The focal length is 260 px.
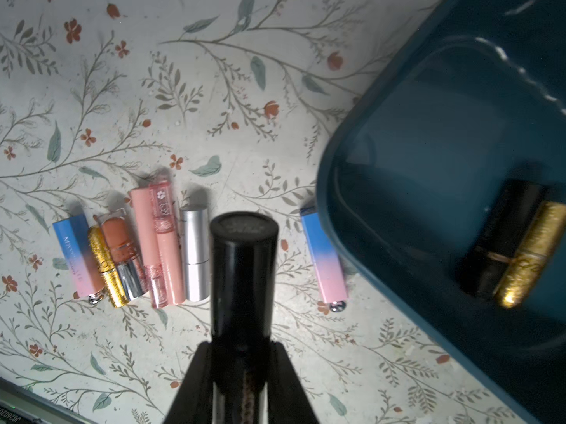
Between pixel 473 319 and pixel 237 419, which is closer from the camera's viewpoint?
pixel 237 419

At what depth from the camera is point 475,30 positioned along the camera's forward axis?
18.0cm

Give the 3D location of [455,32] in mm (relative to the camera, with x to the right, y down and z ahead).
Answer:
(106, -105, 181)

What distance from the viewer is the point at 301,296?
0.232 meters

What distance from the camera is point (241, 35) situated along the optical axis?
18.8 centimetres

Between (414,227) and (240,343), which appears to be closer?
(240,343)

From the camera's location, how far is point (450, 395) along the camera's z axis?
0.812 ft

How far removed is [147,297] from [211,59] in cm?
20.6

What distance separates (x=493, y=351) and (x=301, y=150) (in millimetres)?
204

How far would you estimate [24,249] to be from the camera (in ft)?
0.760

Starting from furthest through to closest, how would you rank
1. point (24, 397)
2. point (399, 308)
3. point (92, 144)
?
point (24, 397) → point (92, 144) → point (399, 308)

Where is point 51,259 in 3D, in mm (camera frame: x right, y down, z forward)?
(-234, 45, 233)

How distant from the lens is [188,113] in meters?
0.201

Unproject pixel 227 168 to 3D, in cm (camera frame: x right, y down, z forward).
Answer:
(-4.7, -3.3, 20.9)

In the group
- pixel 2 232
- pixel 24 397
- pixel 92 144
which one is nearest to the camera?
pixel 92 144

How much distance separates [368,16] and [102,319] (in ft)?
1.108

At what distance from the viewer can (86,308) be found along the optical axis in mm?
244

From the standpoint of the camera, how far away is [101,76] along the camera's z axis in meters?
0.195

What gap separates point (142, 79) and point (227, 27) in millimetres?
77

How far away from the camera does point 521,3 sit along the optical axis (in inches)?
6.16

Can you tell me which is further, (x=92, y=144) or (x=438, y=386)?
(x=438, y=386)

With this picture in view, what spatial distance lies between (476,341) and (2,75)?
0.439m

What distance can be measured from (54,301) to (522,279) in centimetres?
40.3
